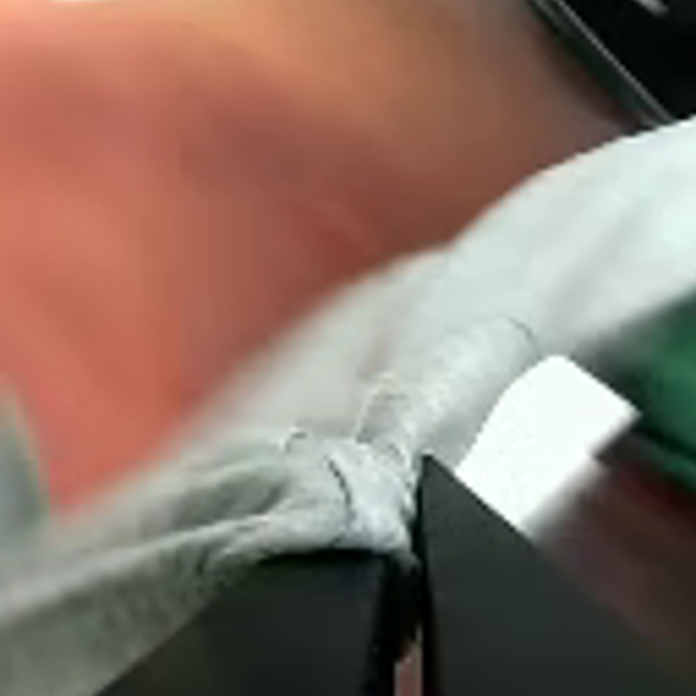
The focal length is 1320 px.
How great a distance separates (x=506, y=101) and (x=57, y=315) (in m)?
0.507

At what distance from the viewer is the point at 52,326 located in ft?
2.499

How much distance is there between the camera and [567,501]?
0.886m

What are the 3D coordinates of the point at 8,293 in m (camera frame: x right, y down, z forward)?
(-0.193, -0.031, 0.758)

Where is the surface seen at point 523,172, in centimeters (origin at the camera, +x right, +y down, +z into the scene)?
(14.4, -14.4, 107.3)

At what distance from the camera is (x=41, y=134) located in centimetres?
83.7

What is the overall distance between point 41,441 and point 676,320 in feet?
1.738

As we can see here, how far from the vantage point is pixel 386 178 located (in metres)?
0.981

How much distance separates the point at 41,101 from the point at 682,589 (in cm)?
53.4

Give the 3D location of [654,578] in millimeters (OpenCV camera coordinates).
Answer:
(206, 154, 880)

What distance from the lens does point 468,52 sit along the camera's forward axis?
1.147m

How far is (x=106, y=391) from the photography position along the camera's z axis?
0.753m

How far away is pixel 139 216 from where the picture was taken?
84.0 cm

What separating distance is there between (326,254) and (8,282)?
0.753ft

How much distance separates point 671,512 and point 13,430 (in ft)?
1.527

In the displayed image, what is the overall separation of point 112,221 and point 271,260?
0.357 ft

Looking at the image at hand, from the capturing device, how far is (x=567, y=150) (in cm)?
112.3

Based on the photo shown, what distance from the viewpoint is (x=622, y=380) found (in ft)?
3.218
